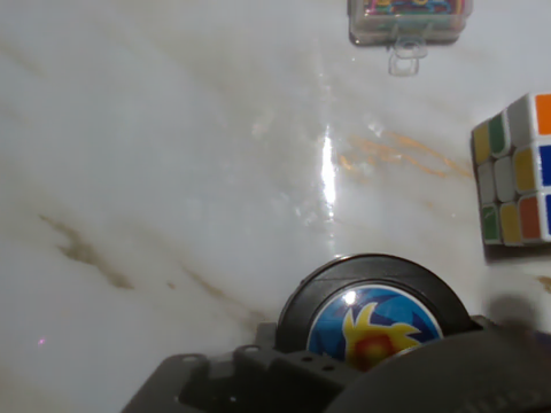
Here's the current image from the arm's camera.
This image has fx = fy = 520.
Question: distance camera the spot at (191, 28)
Answer: 255 mm.

Question: What depth would a depth sensor at the camera report for the spot at (44, 353)?
Answer: 245 mm.

Question: Estimate how far from the lens the spot at (47, 345) is.
Answer: 245 mm.

Question: Depth to the spot at (335, 25), please.
Answer: 251 mm.

Question: What is the depth value of the spot at (46, 234)?
Answer: 249 mm.

Question: Let me know the depth of the spot at (405, 93).
Answer: 247 mm.

